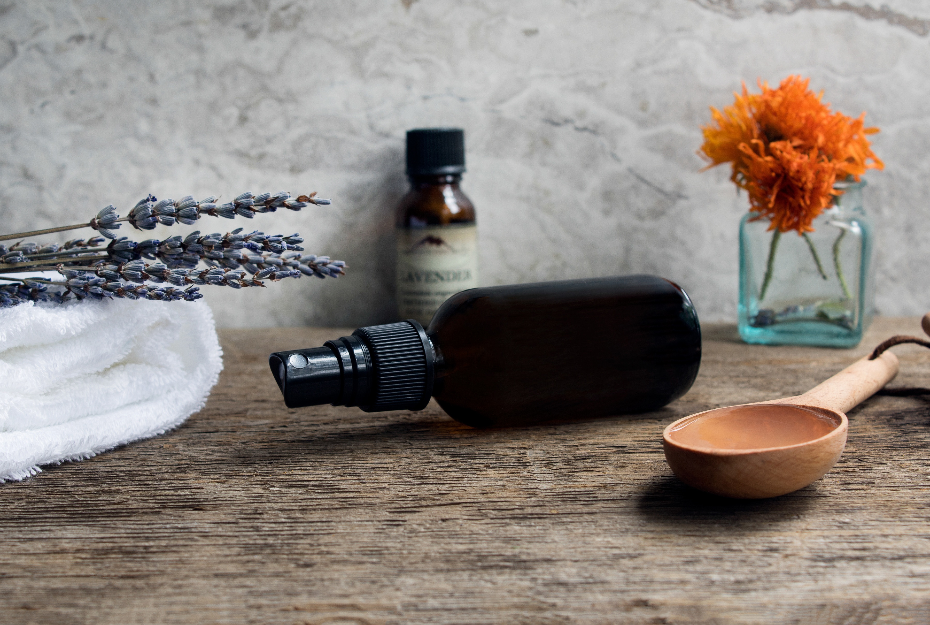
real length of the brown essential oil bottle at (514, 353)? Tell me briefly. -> Maybe 11.9 centimetres.
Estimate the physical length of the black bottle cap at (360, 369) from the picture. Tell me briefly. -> About 4.3 centimetres.
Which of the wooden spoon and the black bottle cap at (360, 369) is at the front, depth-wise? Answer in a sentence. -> That would be the wooden spoon.
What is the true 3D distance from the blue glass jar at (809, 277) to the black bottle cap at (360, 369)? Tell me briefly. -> Estimated: 20.8 centimetres.
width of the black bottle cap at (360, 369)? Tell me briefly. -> Best guess: 2.2 centimetres.
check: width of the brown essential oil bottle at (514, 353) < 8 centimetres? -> yes
